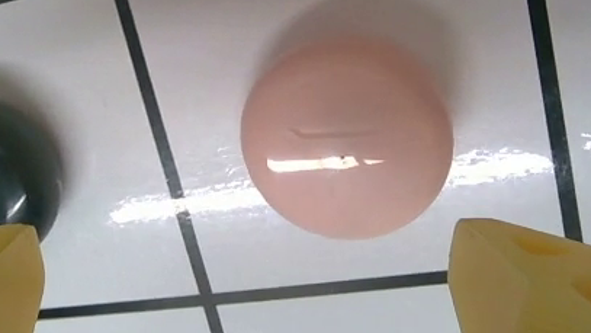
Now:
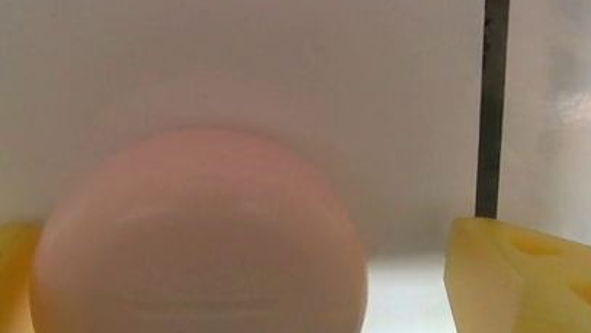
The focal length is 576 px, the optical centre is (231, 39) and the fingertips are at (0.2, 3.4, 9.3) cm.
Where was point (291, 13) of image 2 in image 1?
out of view
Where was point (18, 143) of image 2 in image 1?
[231, 66]
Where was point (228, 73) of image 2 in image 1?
[351, 3]
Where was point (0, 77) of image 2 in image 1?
[218, 23]
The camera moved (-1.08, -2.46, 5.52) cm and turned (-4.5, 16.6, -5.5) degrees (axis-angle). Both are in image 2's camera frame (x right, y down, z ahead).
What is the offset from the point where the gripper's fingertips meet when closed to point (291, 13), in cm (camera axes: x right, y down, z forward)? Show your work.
Same point in image 1: out of view, so can't triangulate
Depth by eye ≈ 8.6 cm
Right of the camera = (x - centre x) * depth / focal length = (291 - 231) * 8.6 / 576 = 0.9 cm
Down from the camera = (y - centre y) * depth / focal length = (13 - 39) * 8.6 / 576 = -0.4 cm
From the fingertips = (right, down, depth) - fingertips = (0.9, -0.4, 8.6) - (0.2, 3.4, 9.3) = (0.7, -3.8, -0.7) cm
Between the fingers? no
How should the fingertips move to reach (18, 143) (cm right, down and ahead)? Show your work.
Same point in image 1: (231, 66)
Lens distortion: small
With the camera's turn undone = (231, 66) rotated by (4.5, -16.6, 5.5) degrees = (59, 12)
Disparity in y = 12 - 143 = -131 px
Pixels from centre = 12 - 39 = -27 px
Depth = (focal length * move down - pixels from centre * move ahead) / disparity = (576 * (-2.46) - (-27) * 5.52) / (-131) = (-1416.96 - (-149.04)) / (-131) = -1267.92 / (-131) = 9.7 cm
Right of the camera = (x - centre x) * depth / focal length = (18 - 231) * 9.7 / 576 = -3.6 cm
Down from the camera = (y - centre y) * depth / focal length = (143 - 39) * 9.7 / 576 = 1.8 cm
From the fingertips = (right, down, depth) - fingertips = (-3.6, 1.8, 9.7) - (0.2, 3.4, 9.3) = (-3.8, -1.6, 0.4) cm
Between the fingers? maybe
